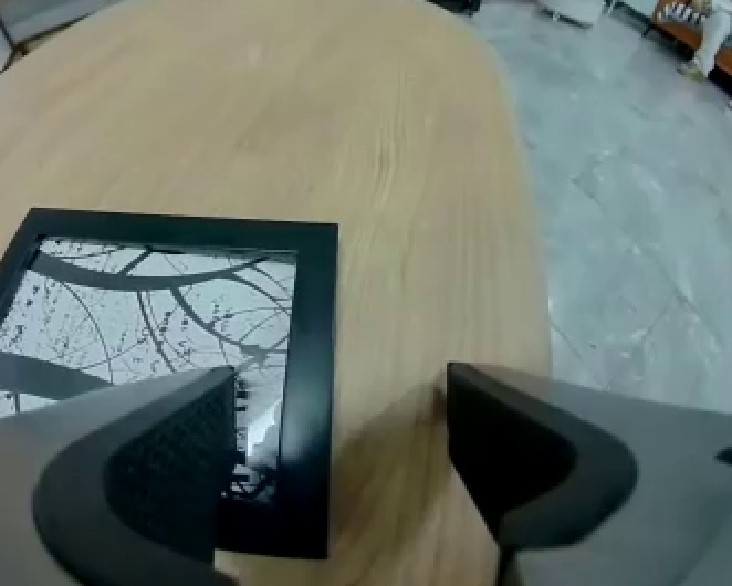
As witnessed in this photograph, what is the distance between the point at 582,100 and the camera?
108.2cm

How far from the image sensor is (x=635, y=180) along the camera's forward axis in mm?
899

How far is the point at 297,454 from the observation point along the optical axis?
0.112m

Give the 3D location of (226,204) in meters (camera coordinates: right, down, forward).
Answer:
(-0.066, -0.040, 0.147)

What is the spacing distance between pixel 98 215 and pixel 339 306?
0.414 ft

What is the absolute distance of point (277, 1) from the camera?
27.5cm

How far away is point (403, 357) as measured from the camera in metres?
0.126

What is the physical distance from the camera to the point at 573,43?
54.80 inches

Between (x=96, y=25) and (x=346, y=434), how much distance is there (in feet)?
1.584

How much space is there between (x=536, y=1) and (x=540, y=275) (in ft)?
9.420

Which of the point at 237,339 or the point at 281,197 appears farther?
the point at 281,197

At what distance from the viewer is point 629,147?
97.7 cm

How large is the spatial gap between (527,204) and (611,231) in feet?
2.792

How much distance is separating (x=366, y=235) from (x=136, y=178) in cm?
12.7

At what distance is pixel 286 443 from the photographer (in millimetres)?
109

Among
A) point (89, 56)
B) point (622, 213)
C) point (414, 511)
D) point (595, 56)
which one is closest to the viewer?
point (414, 511)

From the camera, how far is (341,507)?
103 millimetres

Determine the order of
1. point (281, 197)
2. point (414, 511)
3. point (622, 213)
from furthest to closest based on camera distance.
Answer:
point (622, 213) → point (281, 197) → point (414, 511)

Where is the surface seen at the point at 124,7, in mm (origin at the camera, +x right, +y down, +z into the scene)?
(-312, -347, 263)

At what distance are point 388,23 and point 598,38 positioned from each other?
2.331m

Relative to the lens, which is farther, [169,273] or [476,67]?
[476,67]

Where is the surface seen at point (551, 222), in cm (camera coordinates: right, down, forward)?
(47.0, -16.0, 77.7)

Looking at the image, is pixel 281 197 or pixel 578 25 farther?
pixel 578 25
